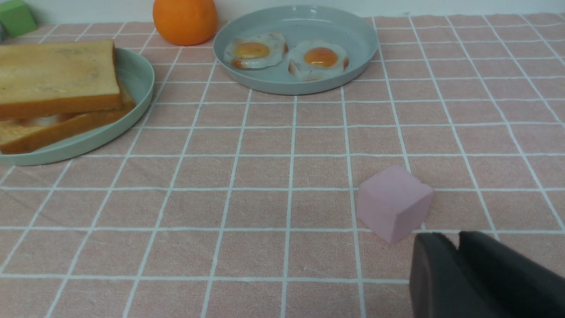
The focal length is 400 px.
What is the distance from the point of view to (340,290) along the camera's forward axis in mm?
256

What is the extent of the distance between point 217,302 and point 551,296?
0.211 meters

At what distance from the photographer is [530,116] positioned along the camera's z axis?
1.250 feet

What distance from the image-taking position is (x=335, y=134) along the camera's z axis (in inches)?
14.67

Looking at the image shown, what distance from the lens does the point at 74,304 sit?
25.4 centimetres

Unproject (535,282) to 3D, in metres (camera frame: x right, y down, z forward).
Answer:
(0.048, 0.023, 0.078)

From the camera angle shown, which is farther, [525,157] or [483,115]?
[483,115]

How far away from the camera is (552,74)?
43.3 centimetres

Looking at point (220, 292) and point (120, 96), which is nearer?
point (220, 292)

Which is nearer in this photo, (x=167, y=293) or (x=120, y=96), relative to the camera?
(x=167, y=293)

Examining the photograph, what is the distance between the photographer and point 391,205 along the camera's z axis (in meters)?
0.258

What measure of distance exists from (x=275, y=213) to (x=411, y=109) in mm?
184

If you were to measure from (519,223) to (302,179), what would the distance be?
16.3 cm

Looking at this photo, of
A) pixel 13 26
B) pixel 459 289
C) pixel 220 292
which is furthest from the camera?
pixel 13 26

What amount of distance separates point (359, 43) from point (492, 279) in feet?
1.459

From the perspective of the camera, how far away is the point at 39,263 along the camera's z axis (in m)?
0.276

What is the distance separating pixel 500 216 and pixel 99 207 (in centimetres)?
30.3

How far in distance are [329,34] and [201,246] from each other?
0.345 metres

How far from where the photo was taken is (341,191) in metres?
0.319

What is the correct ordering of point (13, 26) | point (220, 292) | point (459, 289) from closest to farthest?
point (459, 289)
point (220, 292)
point (13, 26)

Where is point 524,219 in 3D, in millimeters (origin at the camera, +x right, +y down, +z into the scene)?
(170, 39, 293)

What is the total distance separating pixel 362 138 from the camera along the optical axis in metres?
0.366

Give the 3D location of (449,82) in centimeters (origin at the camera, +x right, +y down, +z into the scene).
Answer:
(16.9, -8.9, 42.9)
